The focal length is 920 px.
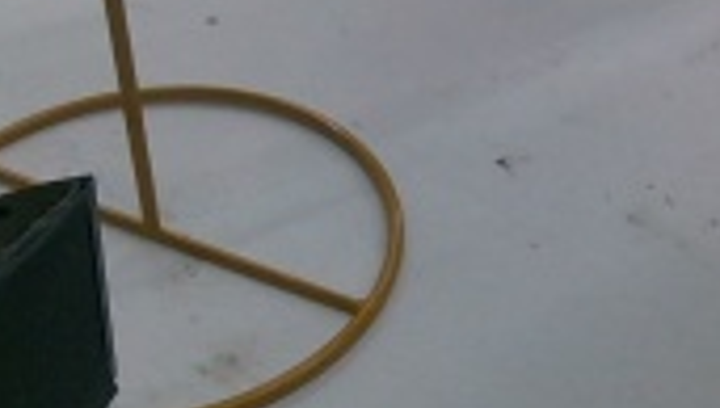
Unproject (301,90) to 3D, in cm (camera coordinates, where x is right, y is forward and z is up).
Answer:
(-2.3, 36.7, 4.6)

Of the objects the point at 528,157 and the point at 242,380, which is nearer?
the point at 242,380

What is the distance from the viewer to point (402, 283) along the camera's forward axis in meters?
0.28

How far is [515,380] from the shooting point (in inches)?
9.93

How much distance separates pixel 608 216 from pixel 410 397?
0.10 metres

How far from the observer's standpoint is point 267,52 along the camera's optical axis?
0.39 metres

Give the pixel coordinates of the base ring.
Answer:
(149, 258)

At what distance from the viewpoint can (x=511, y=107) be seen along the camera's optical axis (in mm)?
357

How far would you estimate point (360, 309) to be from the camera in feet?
0.88

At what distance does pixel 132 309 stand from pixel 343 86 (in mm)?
138

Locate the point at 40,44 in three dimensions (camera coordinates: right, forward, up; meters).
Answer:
(-0.135, 0.393, 0.068)

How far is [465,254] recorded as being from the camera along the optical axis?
11.47 inches

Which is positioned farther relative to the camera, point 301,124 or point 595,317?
point 301,124

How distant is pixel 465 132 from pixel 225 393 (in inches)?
5.67

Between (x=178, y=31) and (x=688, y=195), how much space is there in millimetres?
225

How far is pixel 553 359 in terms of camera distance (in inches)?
10.17

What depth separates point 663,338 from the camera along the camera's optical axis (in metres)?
0.26
